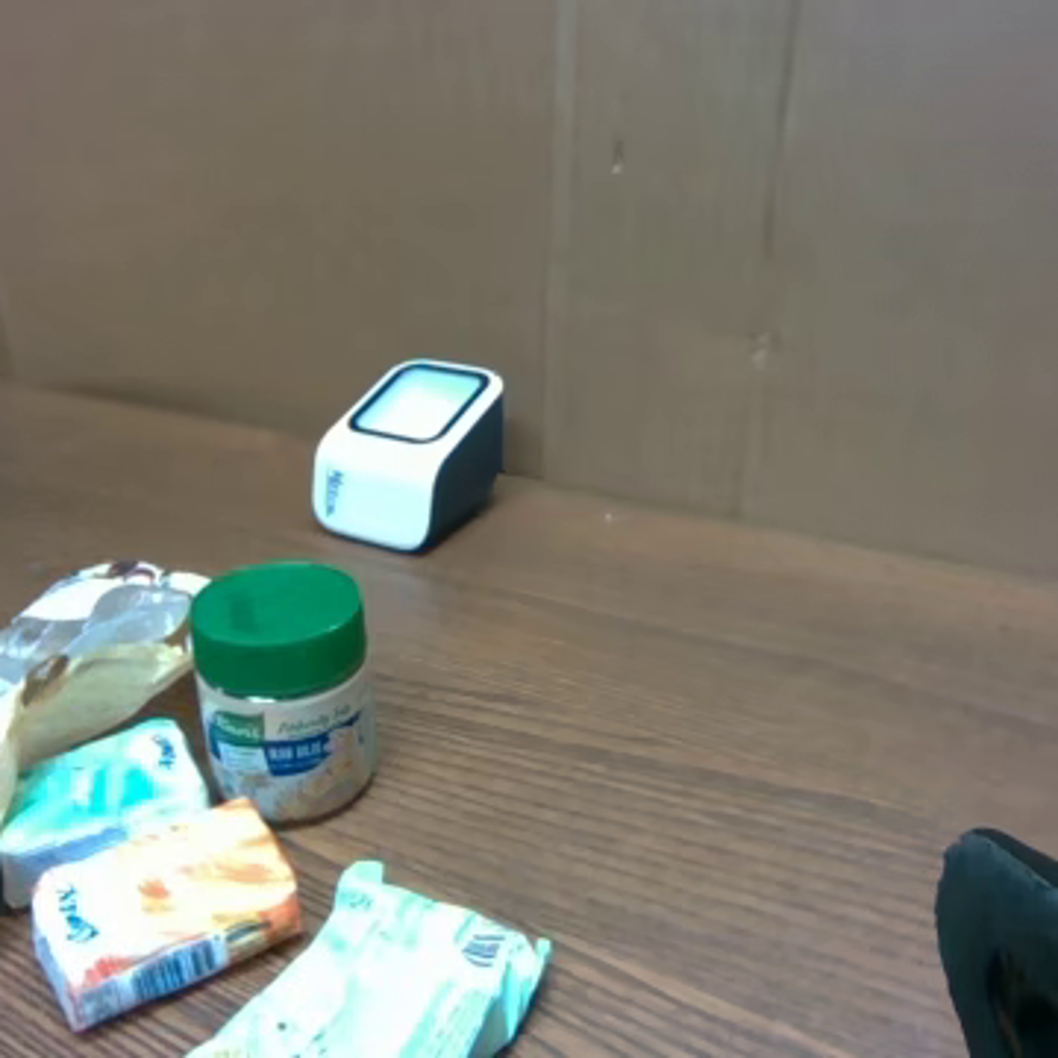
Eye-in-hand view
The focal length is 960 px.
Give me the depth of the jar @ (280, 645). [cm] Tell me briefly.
Measured from the camera, the jar @ (280, 645) is 33.9 cm away.
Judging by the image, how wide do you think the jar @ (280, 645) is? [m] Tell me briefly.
To grasp the jar @ (280, 645), the gripper must open about 0.063 m.
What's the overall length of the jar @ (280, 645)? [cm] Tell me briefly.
The span of the jar @ (280, 645) along its longest direction is 9.8 cm.
